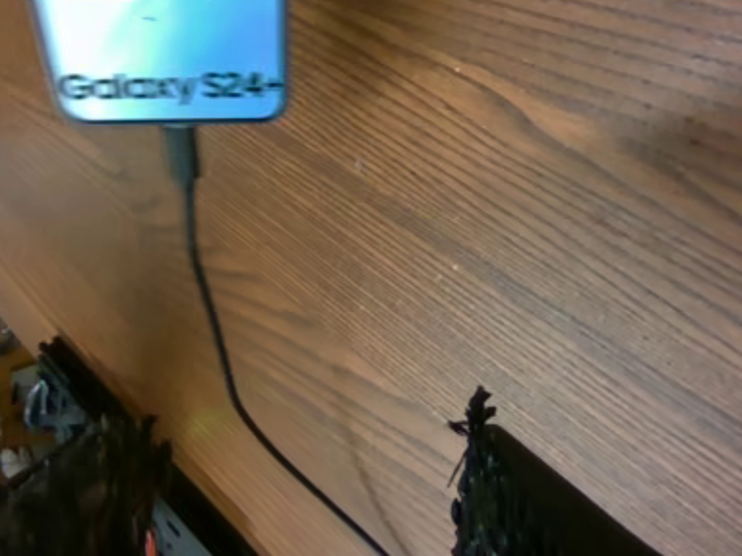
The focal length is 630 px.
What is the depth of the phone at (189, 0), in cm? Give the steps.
True span: about 7.4 cm
Opposite edges: (31, 0), (285, 0)
Span in pixels = 285 - 31 = 254 px
Depth = focal length * true span / span in pixels = 630 * 7.4 / 254 = 18.4 cm
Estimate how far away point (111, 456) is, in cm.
7.8
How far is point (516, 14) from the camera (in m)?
0.243
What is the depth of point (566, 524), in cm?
6.3
